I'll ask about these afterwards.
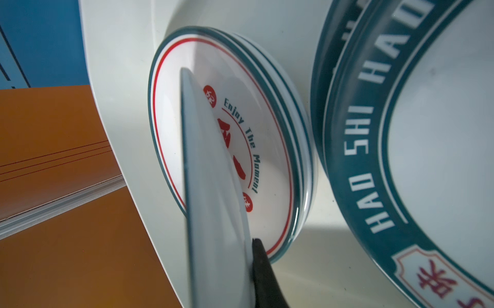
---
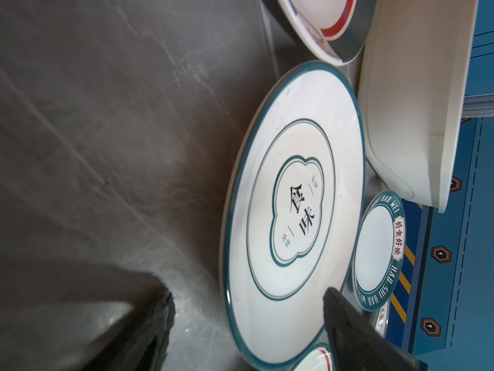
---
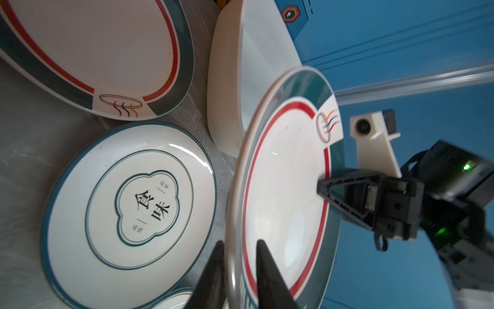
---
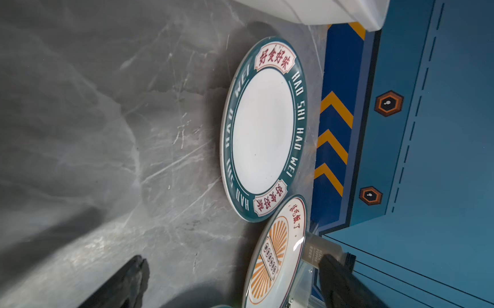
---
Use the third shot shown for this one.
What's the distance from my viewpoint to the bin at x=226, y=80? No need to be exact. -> 26 centimeters.
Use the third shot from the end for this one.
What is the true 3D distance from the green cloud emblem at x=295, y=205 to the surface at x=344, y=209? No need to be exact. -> 9 centimeters.
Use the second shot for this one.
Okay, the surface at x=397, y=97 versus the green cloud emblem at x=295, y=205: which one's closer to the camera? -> The green cloud emblem at x=295, y=205.
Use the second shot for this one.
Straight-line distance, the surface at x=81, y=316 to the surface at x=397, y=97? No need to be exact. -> 27 centimeters.
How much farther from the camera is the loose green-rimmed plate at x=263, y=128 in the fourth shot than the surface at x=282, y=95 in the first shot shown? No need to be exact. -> 13 centimeters.
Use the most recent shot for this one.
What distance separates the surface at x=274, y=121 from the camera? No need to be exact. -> 24 centimeters.
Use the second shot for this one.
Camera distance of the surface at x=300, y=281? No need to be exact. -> 19 centimeters.
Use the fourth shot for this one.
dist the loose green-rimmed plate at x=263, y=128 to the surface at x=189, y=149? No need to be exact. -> 10 centimeters.
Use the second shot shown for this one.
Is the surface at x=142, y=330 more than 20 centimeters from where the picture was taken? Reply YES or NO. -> NO.
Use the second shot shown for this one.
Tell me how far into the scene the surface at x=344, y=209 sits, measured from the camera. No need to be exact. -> 23 centimeters.
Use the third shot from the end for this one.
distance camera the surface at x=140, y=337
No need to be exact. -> 7 centimeters.
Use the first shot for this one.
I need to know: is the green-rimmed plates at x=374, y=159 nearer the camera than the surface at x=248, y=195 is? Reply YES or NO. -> YES.
